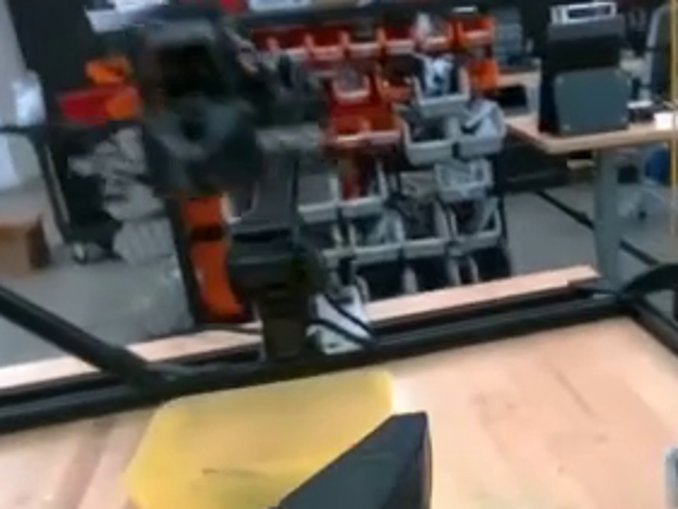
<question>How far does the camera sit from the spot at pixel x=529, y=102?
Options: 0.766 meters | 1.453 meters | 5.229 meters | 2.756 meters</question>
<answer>2.756 meters</answer>
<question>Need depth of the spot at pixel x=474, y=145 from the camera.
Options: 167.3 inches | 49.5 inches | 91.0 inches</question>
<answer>91.0 inches</answer>
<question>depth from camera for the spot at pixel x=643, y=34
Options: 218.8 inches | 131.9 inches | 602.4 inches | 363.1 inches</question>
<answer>131.9 inches</answer>
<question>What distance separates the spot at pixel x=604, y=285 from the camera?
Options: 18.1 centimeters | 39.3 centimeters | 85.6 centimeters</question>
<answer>85.6 centimeters</answer>
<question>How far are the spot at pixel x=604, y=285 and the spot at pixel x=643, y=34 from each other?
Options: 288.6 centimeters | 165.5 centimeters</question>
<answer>288.6 centimeters</answer>
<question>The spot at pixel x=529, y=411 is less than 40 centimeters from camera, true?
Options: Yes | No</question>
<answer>No</answer>
